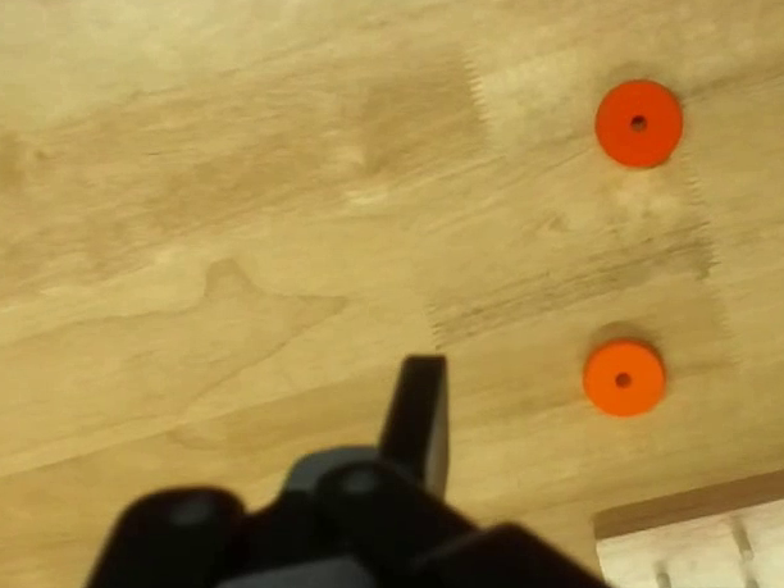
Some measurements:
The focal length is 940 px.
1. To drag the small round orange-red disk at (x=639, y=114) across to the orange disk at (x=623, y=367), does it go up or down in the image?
Down
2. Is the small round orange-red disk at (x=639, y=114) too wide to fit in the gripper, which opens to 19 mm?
Yes
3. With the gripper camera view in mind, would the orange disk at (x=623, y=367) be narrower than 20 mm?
No
